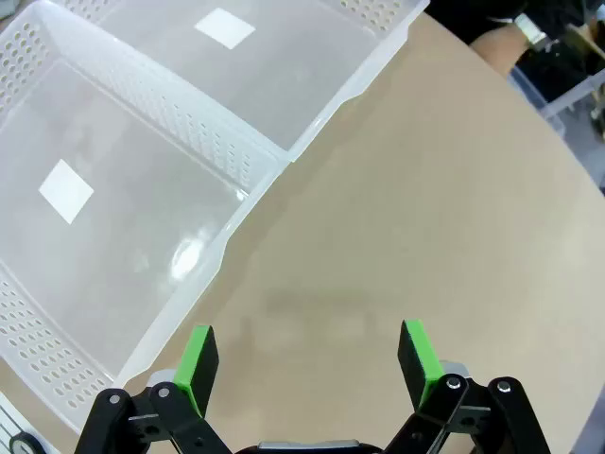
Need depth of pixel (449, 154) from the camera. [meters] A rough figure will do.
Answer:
0.30 m
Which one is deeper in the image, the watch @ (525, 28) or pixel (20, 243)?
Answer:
The watch @ (525, 28)
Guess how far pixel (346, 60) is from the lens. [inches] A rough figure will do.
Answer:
12 in
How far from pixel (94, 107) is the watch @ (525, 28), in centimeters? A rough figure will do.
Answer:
53 cm
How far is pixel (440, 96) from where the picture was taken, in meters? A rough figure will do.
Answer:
0.31 m
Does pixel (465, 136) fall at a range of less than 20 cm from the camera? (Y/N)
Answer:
N
